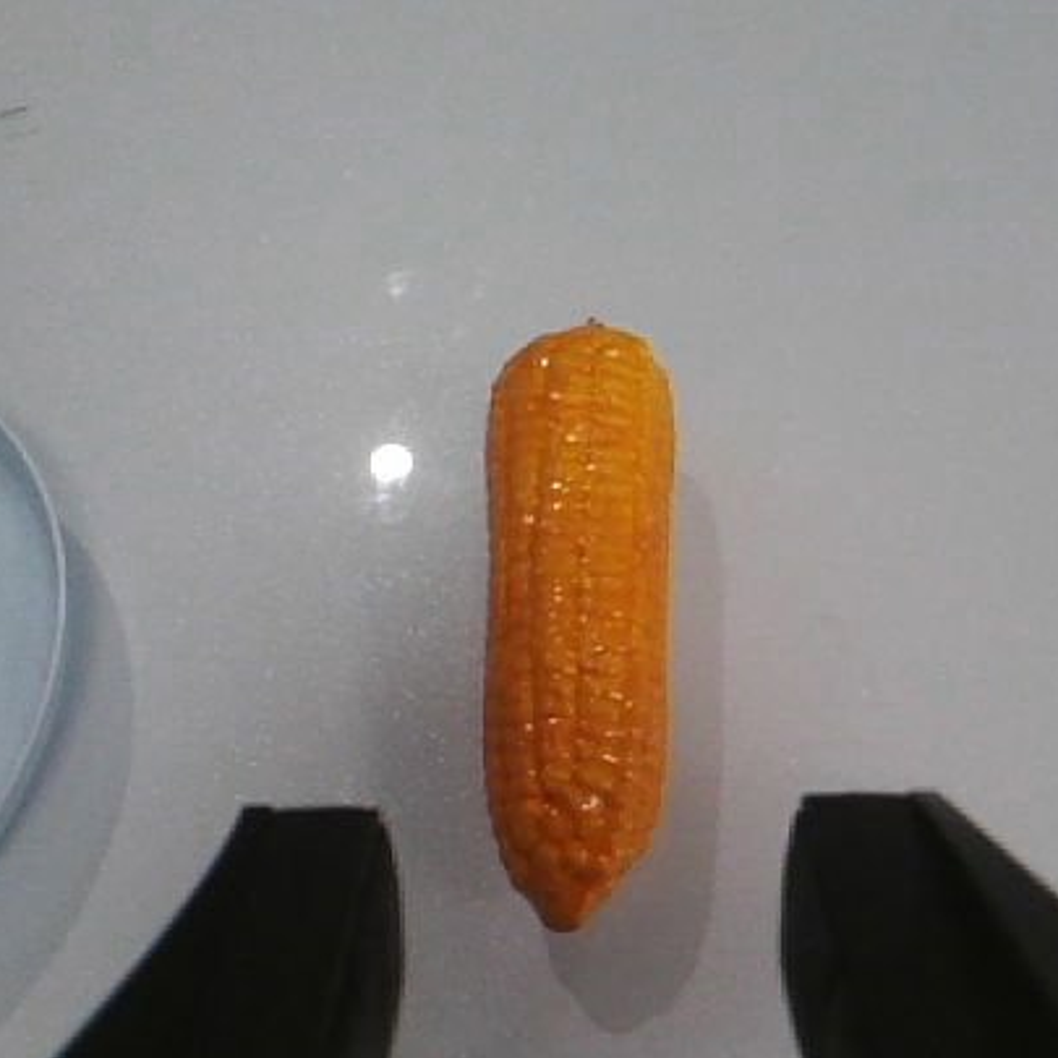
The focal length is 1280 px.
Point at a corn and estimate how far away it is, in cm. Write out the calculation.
Pixel: (583, 406)
Endpoints: (575, 926), (581, 328)
Span in the image = √((581 - 575)² + (926 - 328)²) = 598 px
Actual span ≈ 13.2 cm
Depth = focal length × actual span / span in the image = 1280 × 13.2 / 598 = 28.3 cm
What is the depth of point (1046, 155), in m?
0.36
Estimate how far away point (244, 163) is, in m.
0.39
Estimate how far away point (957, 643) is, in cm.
30.2
